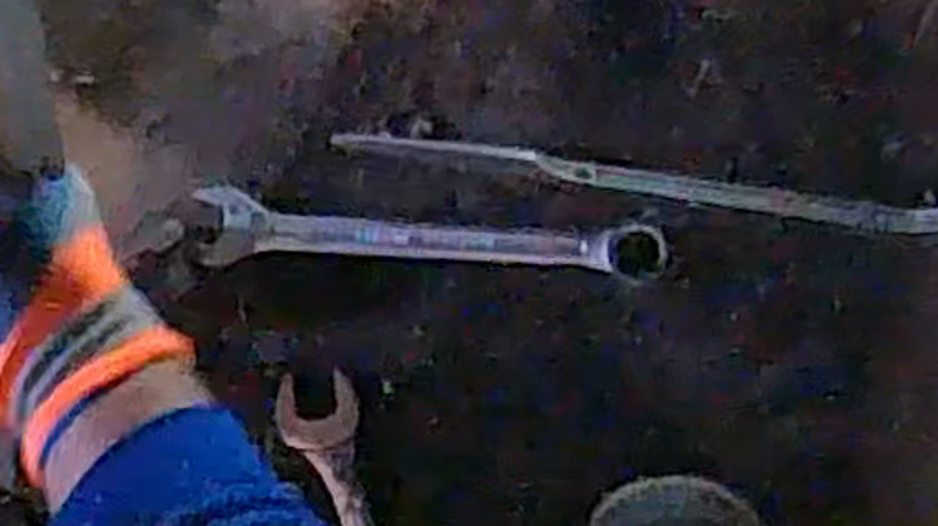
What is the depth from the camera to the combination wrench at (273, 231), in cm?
64.6
